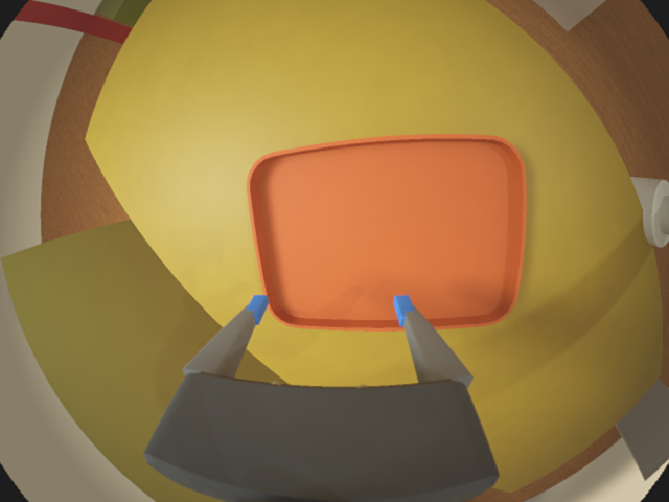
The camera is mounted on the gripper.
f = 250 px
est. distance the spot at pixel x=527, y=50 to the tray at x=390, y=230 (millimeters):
242
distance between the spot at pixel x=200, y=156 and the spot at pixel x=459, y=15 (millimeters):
313
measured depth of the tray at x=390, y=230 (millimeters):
208
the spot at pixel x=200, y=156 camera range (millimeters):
233
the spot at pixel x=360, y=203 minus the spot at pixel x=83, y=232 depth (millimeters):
-216
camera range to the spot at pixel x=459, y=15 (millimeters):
137
